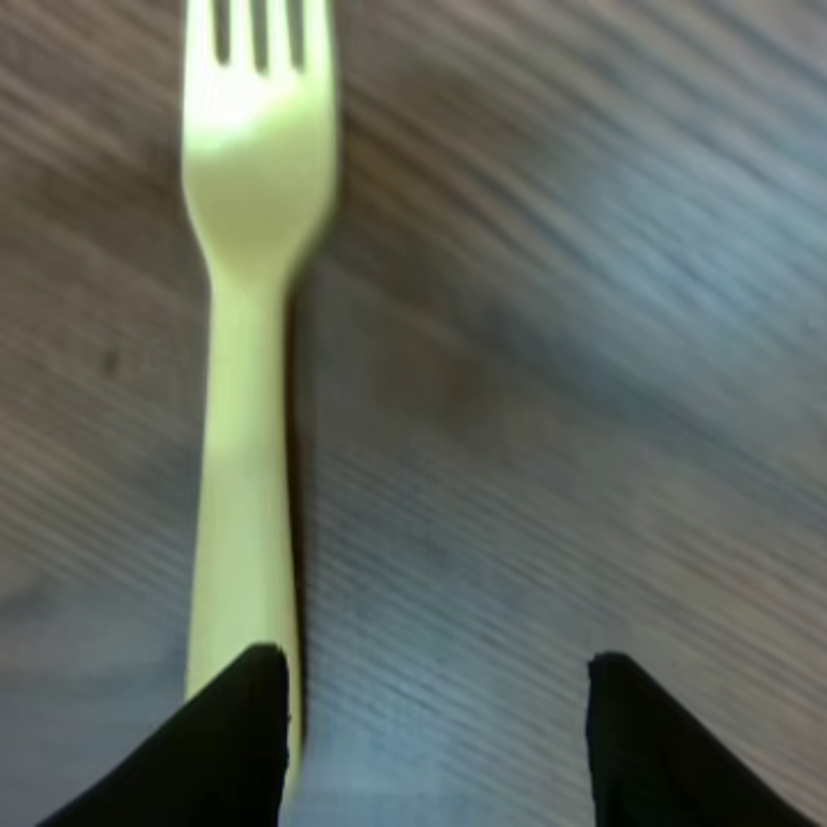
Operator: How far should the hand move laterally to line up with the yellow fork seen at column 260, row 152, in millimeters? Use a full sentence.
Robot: Relative to the jaws, the side-to-side position of the yellow fork seen at column 260, row 152 is 30 millimeters to the left.
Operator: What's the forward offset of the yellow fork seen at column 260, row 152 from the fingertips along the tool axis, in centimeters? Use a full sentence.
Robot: The approach depth from the fingertips to the yellow fork seen at column 260, row 152 is about 6.2 centimeters.
